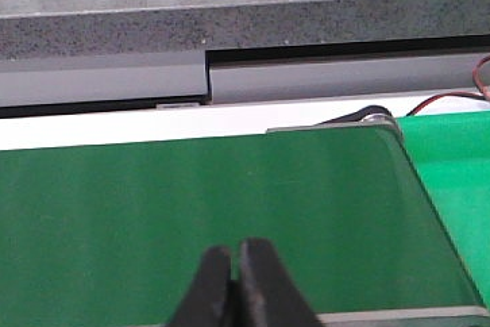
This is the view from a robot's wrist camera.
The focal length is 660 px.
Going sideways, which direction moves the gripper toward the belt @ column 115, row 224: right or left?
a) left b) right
a)
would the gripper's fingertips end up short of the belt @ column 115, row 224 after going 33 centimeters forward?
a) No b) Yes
a)
